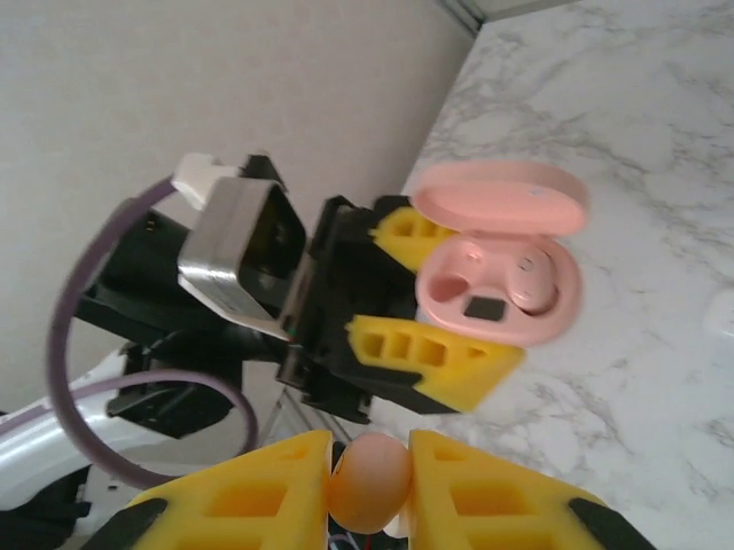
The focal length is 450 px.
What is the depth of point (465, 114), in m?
0.729
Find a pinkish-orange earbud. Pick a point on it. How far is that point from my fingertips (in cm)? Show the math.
Where the fingertips would meet: at (373, 445), depth ≈ 9.4 cm
Pinkish-orange earbud: at (371, 480), depth ≈ 8.1 cm
Forward = object depth - fingertip depth = 8.1 - 9.4 = -1.3 cm
Right of the fingertips ≈ -0.1 cm
Down from the fingertips ≈ 0.2 cm
Distance = sqrt(forward^2 + right^2 + down^2) = sqrt((-1.3)^2 + (-0.1)^2 + 0.2^2) = 1.3 cm
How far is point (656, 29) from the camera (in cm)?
50.7
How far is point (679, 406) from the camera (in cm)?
37.1
